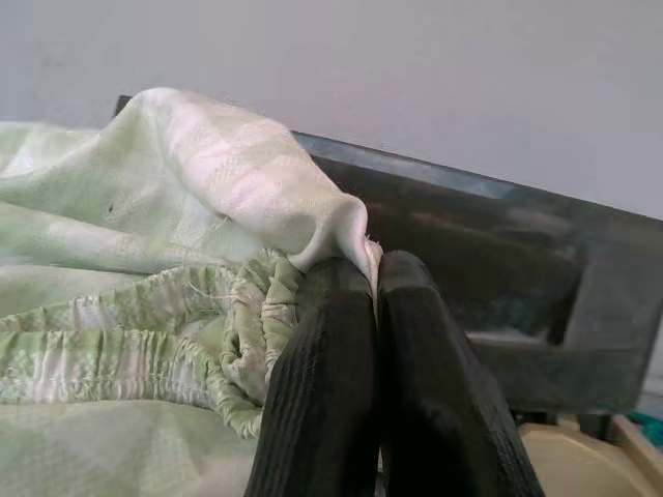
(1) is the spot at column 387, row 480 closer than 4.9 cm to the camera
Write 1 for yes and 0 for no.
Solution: 0
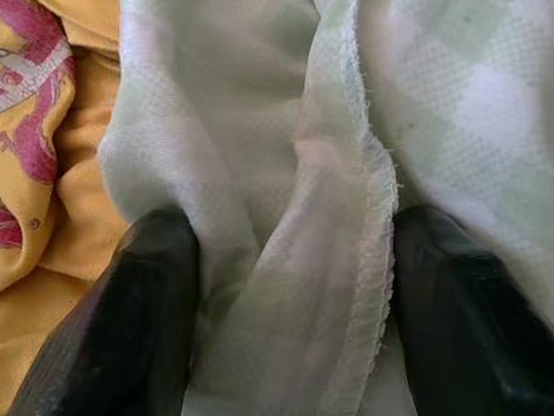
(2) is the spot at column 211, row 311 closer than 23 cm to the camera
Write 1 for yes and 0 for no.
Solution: 1
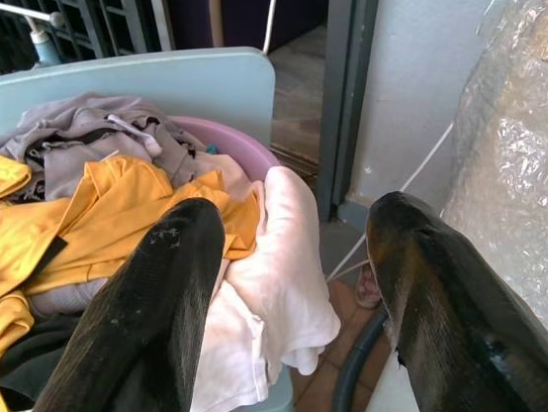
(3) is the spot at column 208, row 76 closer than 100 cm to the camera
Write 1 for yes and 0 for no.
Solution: 1
